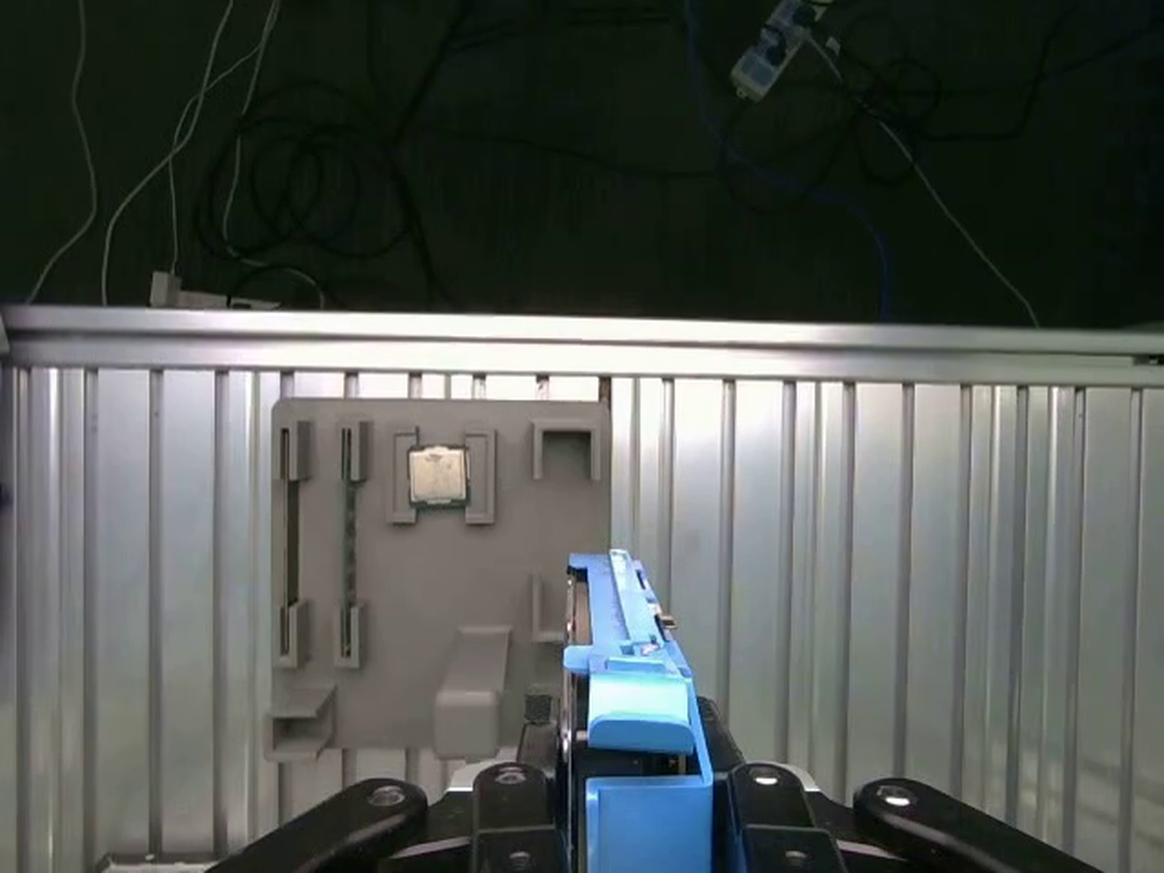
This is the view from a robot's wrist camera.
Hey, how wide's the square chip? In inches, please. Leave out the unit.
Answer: 1.3
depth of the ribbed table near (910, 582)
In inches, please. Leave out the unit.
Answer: 18.7
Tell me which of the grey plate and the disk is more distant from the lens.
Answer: grey plate
